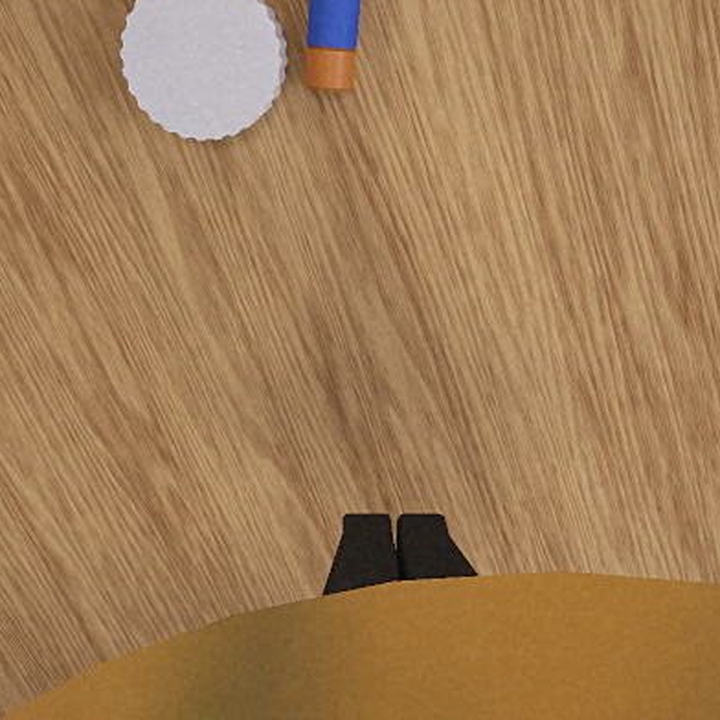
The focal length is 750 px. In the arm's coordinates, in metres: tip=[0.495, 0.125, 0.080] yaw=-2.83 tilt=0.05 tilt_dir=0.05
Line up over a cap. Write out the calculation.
Cap: pixel (202, 54)
Going straight down, the gripper lands at: (366, 224)
Offset right in the image ≈ -0.049 m
Offset up in the image ≈ 0.053 m
Image right, in the arm's axes = (cos(yaw), sin(yaw)) = (cos(-2.83), sin(-2.83)) = (-0.952, -0.307)
Image up, in the arm's axes = (-sin(yaw), cos(yaw)) = (0.307, -0.952)
Move = offset right * image right + offset up * image up = -0.049 * (-0.952, -0.307) + 0.053 * (0.307, -0.952) = (0.063, -0.035) m
Target = tip + move = (0.495, 0.125) + (0.063, -0.035) = (0.558, 0.090) m
Distance to move = sqrt(0.063^2 + (-0.035)^2) = 0.072 m
Lined up already (within 0.02 m)? 0.072 >= 0.02, so no
